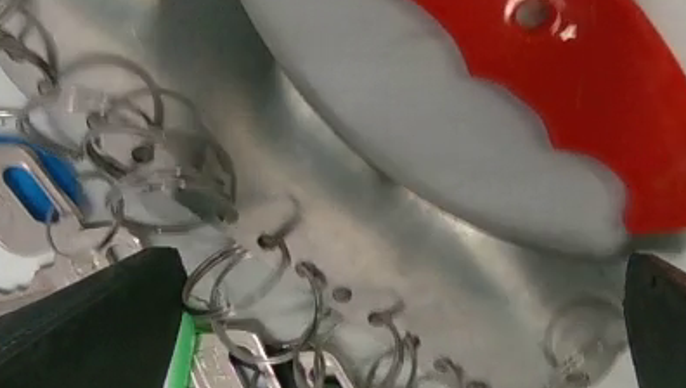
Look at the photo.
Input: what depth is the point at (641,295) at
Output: about 13 cm
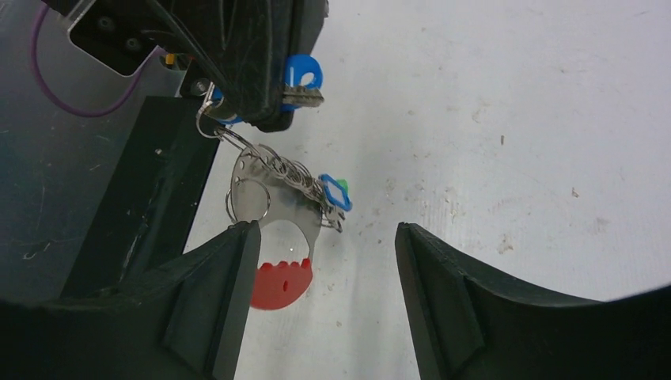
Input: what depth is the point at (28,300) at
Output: about 40 cm
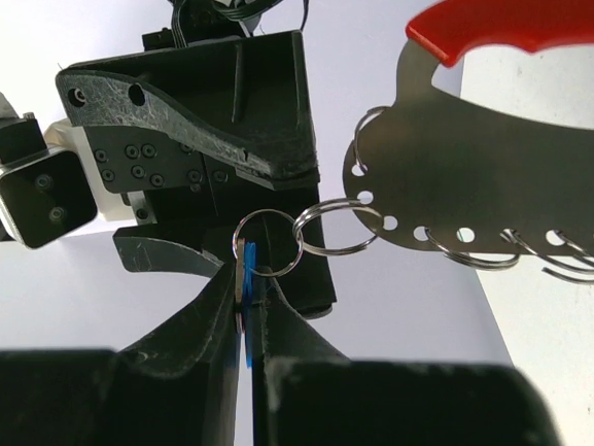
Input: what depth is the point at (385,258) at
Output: about 90 cm
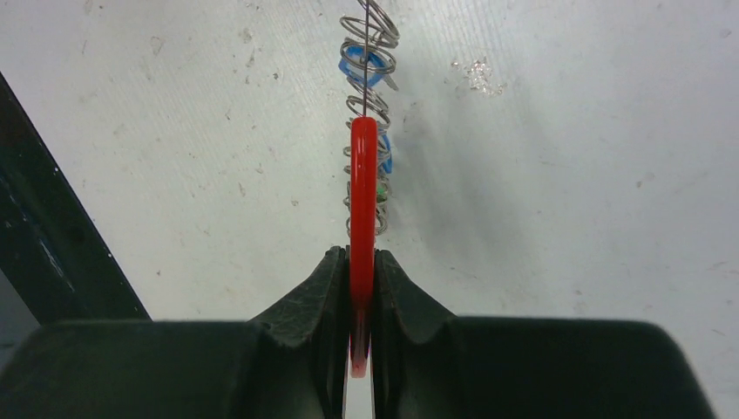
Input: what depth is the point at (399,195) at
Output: about 28 cm
